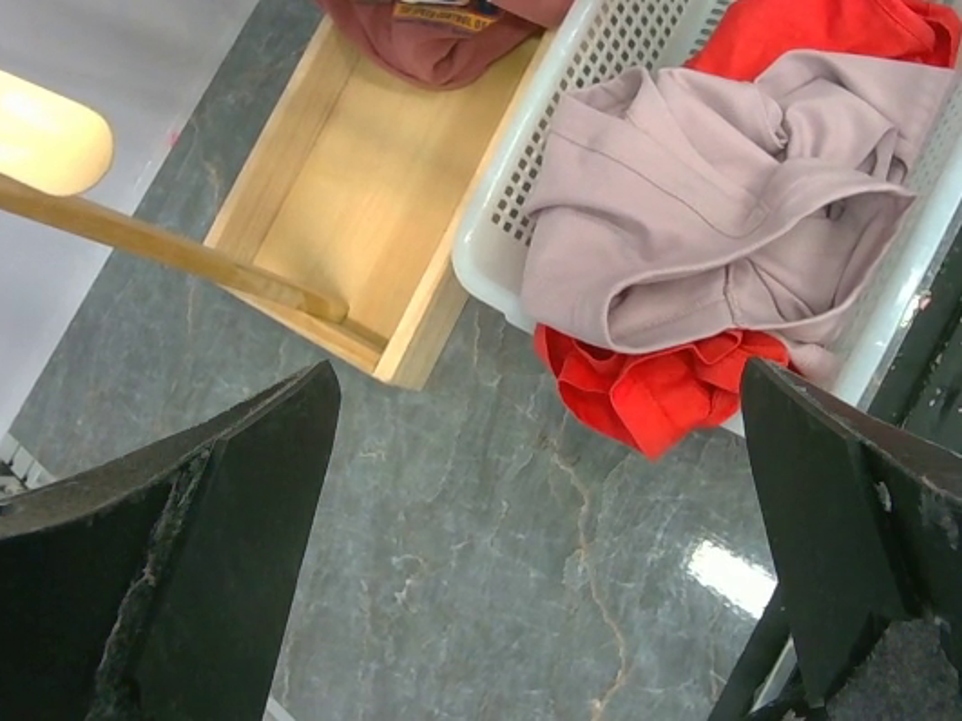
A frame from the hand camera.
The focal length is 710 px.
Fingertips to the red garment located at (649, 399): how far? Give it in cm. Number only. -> 23.5
